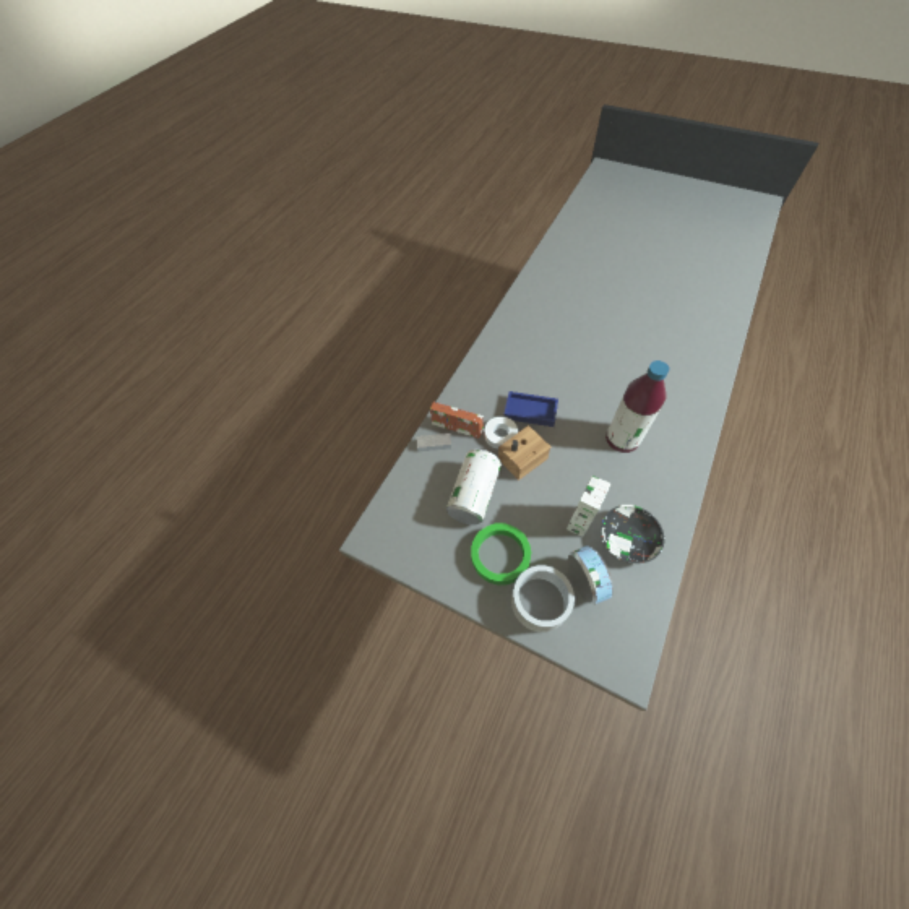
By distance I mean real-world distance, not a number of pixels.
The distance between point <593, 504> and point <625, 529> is 141 mm.
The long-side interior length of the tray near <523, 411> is 91 mm.
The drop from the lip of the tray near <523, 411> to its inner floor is 13 mm.
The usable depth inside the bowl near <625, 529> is 23 mm.
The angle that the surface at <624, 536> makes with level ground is 1 deg.
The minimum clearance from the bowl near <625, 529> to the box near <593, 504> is 16 mm.
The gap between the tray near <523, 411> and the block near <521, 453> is 37 mm.
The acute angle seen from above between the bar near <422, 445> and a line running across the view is 5 deg.
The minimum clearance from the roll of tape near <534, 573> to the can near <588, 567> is 18 mm.
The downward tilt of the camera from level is 59 deg.
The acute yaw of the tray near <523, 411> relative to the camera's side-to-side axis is 13 deg.
